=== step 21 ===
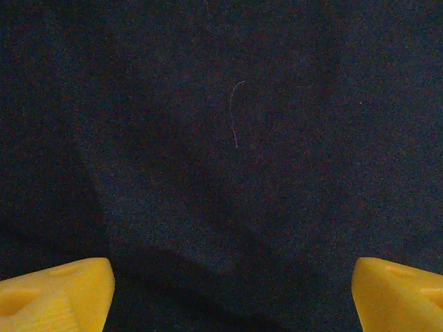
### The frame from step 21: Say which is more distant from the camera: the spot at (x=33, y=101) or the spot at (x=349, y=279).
My answer is the spot at (x=349, y=279).

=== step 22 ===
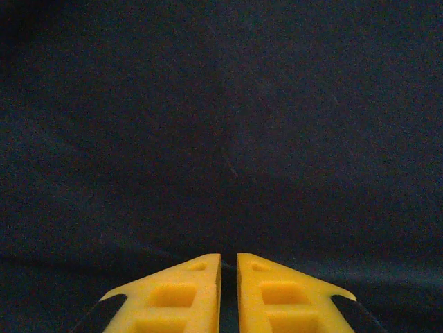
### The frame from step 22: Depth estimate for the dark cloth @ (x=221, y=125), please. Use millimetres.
Roughly 106 mm.

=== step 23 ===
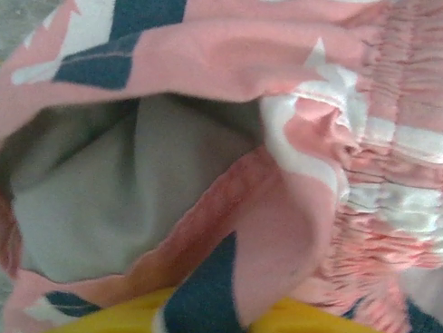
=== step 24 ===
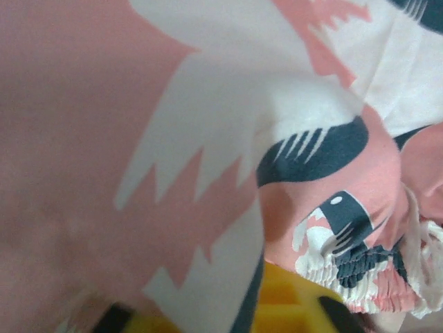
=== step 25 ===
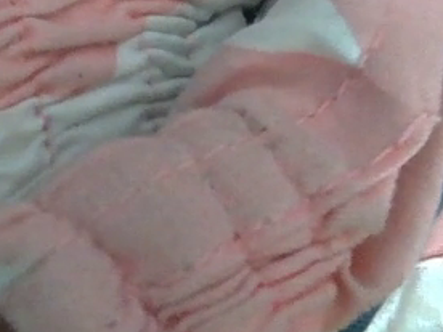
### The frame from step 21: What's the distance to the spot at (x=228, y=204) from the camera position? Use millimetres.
Roughly 104 mm from the viewpoint.

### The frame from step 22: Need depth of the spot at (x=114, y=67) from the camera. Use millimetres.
Roughly 106 mm from the viewpoint.

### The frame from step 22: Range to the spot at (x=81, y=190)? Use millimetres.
I'd say 105 mm.

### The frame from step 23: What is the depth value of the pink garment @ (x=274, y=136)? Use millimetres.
I'd say 74 mm.

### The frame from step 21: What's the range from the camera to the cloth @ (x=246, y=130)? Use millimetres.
I'd say 103 mm.

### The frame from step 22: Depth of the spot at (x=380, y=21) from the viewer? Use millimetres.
Somewhere near 108 mm.

